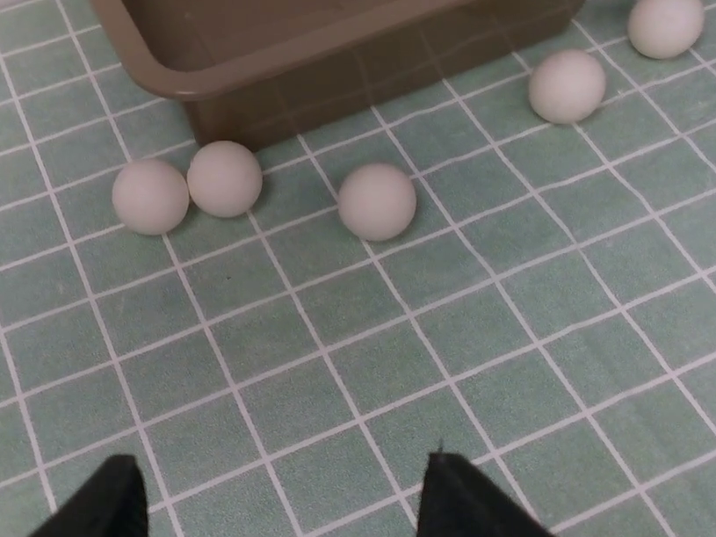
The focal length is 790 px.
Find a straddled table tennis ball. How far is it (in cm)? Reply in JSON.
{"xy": [566, 81], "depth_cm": 42.8}
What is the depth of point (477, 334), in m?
0.39
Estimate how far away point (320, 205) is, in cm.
43.4
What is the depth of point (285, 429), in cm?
36.9
